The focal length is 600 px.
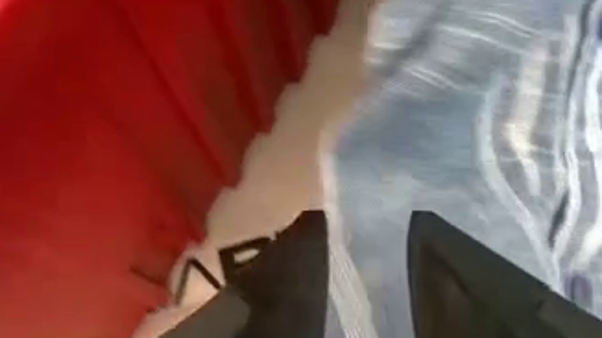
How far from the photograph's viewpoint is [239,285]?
0.249 ft

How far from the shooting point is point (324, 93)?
0.990ft

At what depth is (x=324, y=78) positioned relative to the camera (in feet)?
1.001

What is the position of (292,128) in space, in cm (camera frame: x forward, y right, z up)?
(29.8, -0.4, 2.1)

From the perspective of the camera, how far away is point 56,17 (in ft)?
0.353

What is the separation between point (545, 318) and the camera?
2.64 inches

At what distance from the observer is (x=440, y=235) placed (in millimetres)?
93

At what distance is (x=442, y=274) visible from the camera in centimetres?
8.5

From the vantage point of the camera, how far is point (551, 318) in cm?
6.7

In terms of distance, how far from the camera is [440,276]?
0.086 metres

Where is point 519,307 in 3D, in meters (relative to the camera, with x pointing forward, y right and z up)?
(0.070, 0.025, -0.016)

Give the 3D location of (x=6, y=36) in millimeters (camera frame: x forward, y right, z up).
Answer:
(97, -49, 22)

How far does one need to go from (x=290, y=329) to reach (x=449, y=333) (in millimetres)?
27
